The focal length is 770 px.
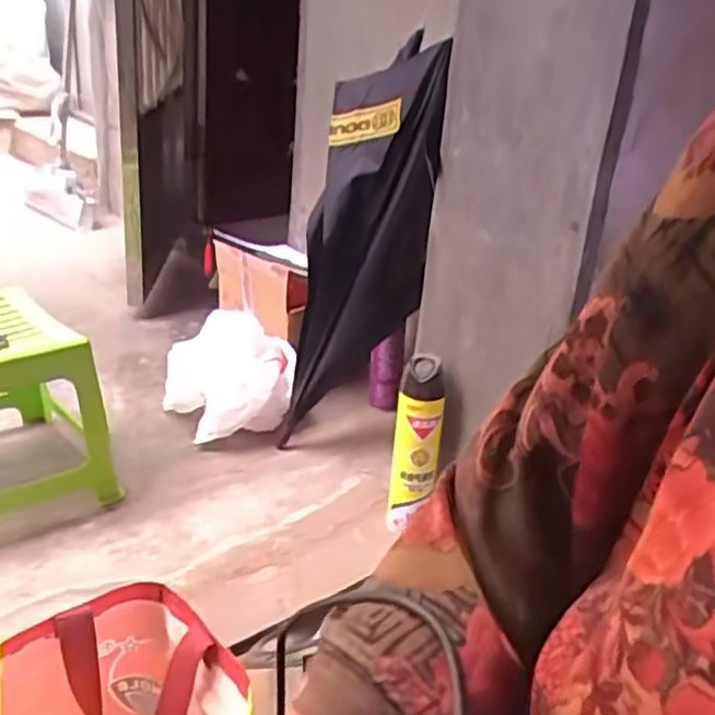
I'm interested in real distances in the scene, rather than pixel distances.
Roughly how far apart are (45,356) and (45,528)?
269 millimetres

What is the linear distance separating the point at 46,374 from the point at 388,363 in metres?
0.619

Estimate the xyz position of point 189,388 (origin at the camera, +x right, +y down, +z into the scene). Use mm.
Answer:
(-302, 56, 1378)

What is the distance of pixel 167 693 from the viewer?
58.2 centimetres

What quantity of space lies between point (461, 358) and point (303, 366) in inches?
13.85

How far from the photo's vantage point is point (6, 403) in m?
1.301

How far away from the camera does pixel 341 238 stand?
1.168 meters

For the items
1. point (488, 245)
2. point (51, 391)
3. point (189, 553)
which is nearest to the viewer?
point (488, 245)

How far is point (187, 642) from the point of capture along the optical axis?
1.847ft

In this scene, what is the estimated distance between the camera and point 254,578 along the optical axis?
1045mm

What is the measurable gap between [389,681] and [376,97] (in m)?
0.909

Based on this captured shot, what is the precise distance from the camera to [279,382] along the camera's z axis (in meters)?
1.350

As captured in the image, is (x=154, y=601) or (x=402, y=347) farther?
(x=402, y=347)

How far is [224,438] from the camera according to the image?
1329mm

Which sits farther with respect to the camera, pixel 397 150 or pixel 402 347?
pixel 402 347

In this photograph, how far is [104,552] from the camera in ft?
3.562

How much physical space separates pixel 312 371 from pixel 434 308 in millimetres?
319

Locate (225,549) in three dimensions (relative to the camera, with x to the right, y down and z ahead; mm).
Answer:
(-187, 272, 1087)

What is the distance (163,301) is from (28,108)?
1.006 metres

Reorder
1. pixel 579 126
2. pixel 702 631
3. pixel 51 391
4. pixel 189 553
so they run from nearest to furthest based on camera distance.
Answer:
pixel 702 631 → pixel 579 126 → pixel 189 553 → pixel 51 391

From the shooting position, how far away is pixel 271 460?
1.302m

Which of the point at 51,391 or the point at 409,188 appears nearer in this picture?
the point at 409,188

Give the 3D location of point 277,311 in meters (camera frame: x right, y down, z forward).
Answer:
(-0.154, -0.089, 1.463)
